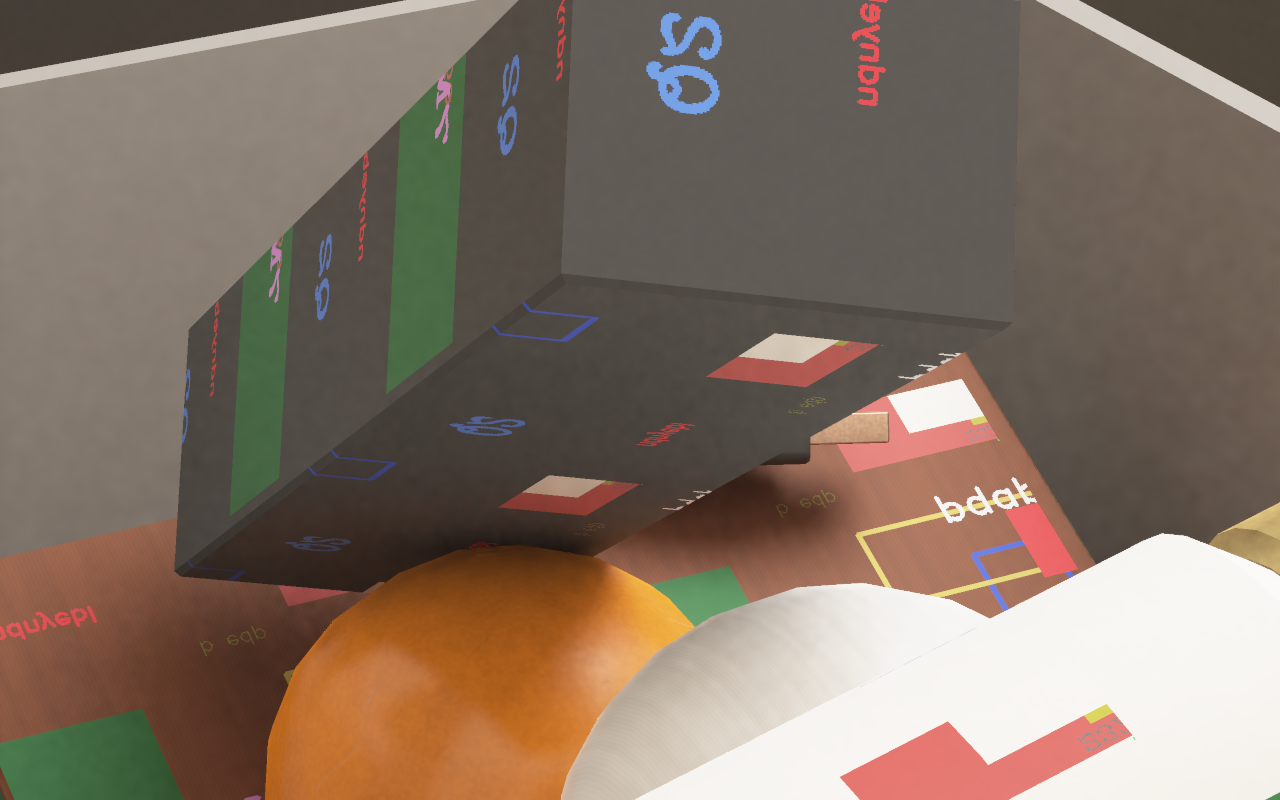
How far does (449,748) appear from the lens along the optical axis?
0.57 meters

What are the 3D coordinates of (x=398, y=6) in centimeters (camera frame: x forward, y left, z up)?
(73.4, 3.8, 6.2)

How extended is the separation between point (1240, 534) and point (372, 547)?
18.2cm

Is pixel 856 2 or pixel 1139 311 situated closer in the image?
pixel 856 2

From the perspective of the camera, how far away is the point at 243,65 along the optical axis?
0.72 m

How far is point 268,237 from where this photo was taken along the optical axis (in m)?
0.73

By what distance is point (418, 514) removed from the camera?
0.58 meters

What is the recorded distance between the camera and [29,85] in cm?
70.6

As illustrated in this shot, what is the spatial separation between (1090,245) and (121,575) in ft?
0.55

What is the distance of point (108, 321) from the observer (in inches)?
28.61

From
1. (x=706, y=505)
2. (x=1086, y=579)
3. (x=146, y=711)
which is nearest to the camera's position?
(x=1086, y=579)

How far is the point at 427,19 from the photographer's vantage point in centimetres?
73.3

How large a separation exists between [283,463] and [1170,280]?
0.603ft

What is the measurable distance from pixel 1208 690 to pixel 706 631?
0.09 m

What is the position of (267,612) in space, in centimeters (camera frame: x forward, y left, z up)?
(65.7, 5.2, -3.0)

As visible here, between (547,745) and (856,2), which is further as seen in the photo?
(547,745)

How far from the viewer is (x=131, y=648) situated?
2.127 ft
